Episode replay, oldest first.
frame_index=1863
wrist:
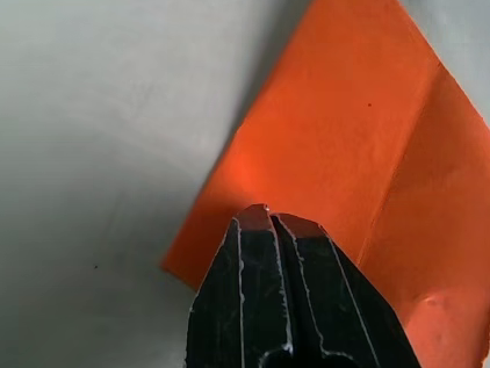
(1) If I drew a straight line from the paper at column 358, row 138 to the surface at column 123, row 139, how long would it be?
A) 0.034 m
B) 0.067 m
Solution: B) 0.067 m
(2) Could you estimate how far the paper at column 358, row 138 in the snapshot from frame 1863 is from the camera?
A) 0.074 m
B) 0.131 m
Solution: B) 0.131 m
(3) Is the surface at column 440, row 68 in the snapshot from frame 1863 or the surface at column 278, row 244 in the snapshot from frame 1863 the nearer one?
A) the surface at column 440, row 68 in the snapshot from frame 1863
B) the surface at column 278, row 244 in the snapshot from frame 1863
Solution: B) the surface at column 278, row 244 in the snapshot from frame 1863
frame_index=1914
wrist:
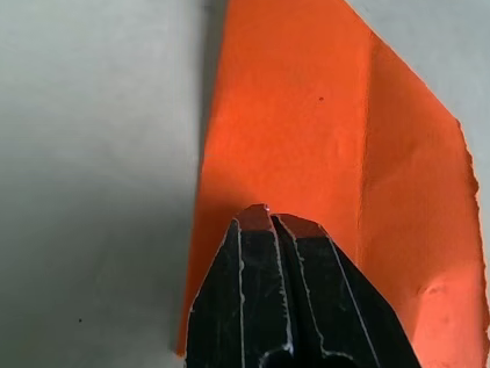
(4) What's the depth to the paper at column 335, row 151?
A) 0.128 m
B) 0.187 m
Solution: A) 0.128 m
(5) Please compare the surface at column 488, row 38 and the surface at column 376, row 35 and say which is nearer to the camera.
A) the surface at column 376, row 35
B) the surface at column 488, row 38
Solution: A) the surface at column 376, row 35
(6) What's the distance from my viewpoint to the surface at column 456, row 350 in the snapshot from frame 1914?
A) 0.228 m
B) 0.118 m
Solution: B) 0.118 m
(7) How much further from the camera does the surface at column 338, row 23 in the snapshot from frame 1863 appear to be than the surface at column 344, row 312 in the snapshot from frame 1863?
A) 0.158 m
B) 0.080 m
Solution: B) 0.080 m
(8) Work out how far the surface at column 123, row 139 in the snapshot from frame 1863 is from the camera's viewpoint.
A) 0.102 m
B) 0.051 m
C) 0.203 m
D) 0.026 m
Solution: A) 0.102 m
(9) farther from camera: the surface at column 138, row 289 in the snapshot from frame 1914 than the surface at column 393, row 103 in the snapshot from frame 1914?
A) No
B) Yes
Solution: A) No
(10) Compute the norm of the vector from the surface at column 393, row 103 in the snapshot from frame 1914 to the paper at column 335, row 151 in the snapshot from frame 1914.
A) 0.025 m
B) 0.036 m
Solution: B) 0.036 m
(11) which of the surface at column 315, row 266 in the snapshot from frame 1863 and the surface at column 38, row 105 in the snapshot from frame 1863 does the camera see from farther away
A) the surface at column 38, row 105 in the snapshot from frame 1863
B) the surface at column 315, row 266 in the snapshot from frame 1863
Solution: A) the surface at column 38, row 105 in the snapshot from frame 1863
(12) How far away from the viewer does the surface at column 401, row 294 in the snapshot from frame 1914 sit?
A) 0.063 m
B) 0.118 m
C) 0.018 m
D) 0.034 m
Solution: B) 0.118 m
